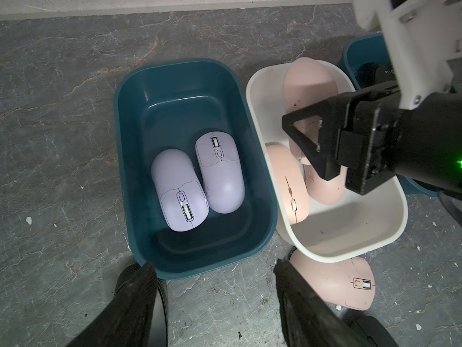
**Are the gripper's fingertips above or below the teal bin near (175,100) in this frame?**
Below.

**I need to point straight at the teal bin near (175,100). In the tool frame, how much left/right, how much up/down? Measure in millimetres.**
Left by 66 millimetres, up by 34 millimetres.

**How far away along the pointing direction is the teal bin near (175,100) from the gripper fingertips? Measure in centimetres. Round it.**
26 centimetres.

